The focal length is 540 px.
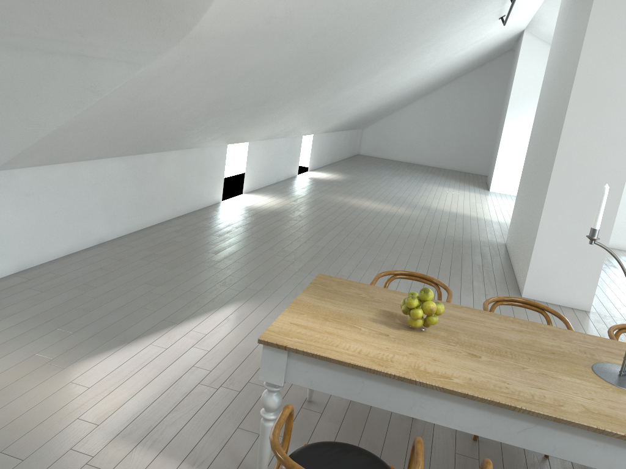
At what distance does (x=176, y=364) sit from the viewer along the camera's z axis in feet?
11.7

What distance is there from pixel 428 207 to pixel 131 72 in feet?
25.6

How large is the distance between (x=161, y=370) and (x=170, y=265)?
202 cm

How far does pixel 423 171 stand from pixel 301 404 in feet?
46.3

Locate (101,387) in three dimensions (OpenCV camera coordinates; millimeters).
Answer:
(-1241, 995, 3184)

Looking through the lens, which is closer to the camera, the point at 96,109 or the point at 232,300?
the point at 96,109

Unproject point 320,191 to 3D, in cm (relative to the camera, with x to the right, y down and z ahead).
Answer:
(15, -53, 1073)

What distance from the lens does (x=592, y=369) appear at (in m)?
2.48

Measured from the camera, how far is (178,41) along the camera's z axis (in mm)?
3556

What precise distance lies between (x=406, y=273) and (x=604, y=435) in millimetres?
1873

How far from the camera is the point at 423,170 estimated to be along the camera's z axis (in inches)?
680

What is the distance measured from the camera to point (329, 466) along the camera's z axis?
2040mm

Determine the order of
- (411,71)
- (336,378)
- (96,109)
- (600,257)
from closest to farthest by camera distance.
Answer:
(336,378) < (96,109) < (600,257) < (411,71)

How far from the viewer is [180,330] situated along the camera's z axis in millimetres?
4039

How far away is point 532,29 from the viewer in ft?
42.7

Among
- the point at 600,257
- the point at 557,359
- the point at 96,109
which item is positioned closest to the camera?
the point at 557,359

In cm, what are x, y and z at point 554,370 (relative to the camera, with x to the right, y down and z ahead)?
(108, 68, 241)

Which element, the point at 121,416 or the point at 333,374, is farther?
the point at 121,416

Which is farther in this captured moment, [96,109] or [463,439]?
[96,109]

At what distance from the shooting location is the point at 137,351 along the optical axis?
365cm

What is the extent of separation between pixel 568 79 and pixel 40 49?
5102mm

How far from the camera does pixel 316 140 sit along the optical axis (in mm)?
13410

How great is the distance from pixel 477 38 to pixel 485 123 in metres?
7.70
